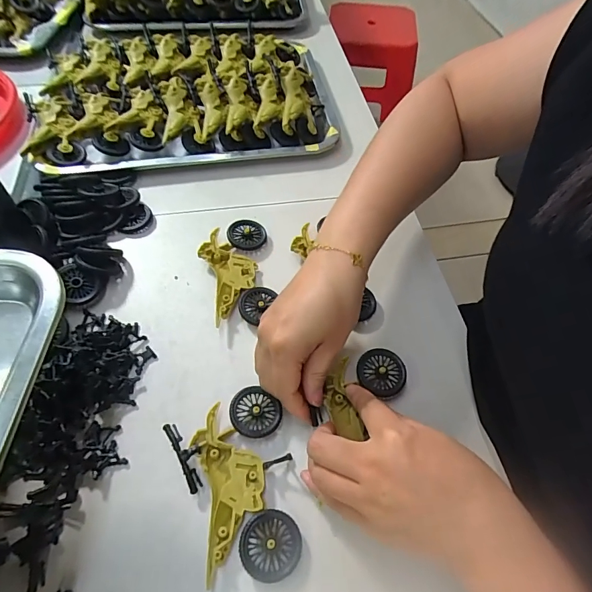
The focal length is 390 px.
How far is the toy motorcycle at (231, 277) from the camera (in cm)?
36.4
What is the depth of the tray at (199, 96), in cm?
49.3
